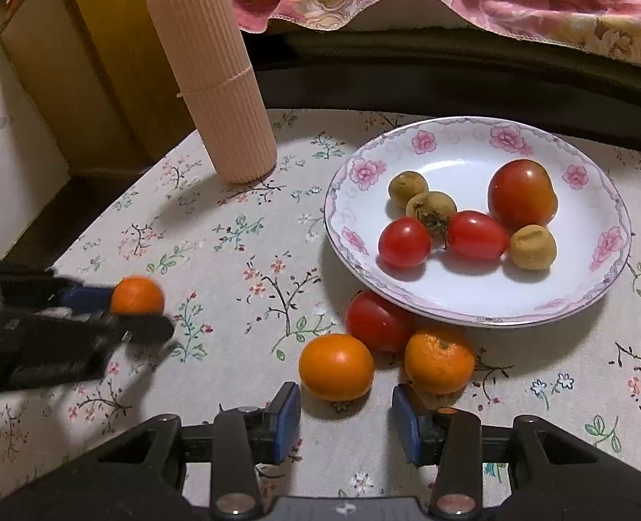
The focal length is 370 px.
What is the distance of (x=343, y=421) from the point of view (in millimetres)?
164

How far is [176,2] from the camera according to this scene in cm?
19.8

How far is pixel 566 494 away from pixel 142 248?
0.32 meters

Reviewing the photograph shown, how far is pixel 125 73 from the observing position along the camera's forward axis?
0.57 m

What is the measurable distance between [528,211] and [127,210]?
0.35m

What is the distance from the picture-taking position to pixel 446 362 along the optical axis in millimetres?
149

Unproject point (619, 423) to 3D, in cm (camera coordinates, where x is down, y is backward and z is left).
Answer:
(7.1, -12.1, -13.9)

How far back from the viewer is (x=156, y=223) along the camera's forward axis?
0.31m

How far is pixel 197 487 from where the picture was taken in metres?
0.15

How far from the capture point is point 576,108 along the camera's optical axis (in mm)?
236

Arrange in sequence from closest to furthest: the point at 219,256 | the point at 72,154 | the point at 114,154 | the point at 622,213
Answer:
the point at 622,213, the point at 219,256, the point at 114,154, the point at 72,154

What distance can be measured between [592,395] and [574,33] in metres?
0.24

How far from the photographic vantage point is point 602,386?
13.6cm

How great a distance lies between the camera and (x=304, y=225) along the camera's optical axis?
0.864ft

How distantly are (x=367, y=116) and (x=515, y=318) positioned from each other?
0.26 m

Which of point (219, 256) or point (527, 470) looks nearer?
point (527, 470)

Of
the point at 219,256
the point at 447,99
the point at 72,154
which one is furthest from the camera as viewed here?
the point at 72,154

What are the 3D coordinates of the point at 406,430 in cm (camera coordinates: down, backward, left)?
(4.9, -9.9, -2.5)

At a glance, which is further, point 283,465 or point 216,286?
point 216,286

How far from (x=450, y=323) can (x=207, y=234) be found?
198 millimetres

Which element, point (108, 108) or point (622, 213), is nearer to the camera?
point (622, 213)

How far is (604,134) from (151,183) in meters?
0.43

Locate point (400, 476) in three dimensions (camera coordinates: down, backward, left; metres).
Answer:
(0.092, -0.140, -0.034)
